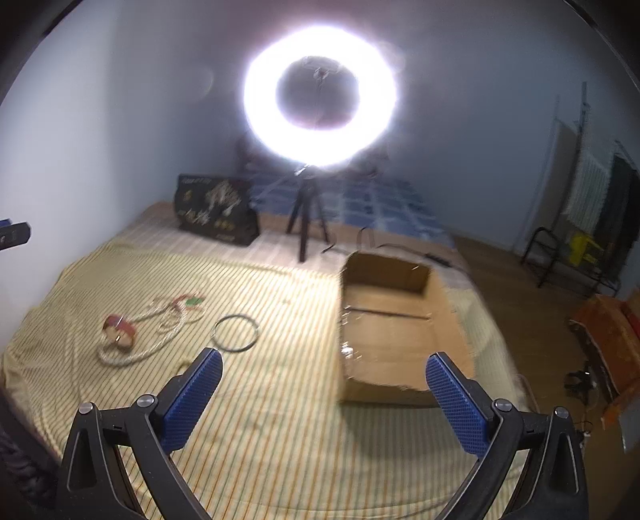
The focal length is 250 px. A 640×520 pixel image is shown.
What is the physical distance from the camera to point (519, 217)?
154.9cm

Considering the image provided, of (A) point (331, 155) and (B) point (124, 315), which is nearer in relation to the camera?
(B) point (124, 315)

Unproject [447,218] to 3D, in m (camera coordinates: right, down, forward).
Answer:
(0.988, -0.472, 1.729)

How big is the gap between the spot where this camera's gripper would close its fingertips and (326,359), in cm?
20.8

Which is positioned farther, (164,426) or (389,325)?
(389,325)

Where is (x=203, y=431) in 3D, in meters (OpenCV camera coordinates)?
(-0.133, 0.172, 0.215)

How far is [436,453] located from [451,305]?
0.737 feet

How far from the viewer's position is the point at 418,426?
0.248m

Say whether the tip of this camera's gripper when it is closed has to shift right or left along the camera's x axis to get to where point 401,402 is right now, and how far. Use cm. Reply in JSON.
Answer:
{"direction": "right", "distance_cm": 9.1}

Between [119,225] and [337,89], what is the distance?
67.5cm

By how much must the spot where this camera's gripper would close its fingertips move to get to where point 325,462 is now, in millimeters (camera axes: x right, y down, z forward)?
(3, 160, 80)

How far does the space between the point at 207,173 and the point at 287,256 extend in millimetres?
744

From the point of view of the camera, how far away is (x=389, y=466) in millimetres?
206

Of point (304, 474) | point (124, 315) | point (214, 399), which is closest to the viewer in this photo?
point (304, 474)

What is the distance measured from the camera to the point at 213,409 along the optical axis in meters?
0.241

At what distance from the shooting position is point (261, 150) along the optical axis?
1127 millimetres

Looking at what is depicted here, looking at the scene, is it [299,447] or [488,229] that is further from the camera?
[488,229]

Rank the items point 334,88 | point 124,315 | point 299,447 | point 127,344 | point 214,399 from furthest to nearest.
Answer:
point 334,88
point 124,315
point 127,344
point 214,399
point 299,447

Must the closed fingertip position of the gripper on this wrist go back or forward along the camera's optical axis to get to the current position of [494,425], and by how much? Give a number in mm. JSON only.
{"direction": "back", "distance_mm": 76}

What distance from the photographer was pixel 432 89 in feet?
3.904

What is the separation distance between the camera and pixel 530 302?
3.679 ft

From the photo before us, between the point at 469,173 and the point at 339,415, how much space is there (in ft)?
6.214

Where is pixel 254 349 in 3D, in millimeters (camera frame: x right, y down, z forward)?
(-93, 98, 322)

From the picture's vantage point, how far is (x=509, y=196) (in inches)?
58.52

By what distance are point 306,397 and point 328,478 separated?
10.6 cm

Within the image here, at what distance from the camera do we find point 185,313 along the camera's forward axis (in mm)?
353

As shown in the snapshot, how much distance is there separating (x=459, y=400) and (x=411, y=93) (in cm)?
184.3
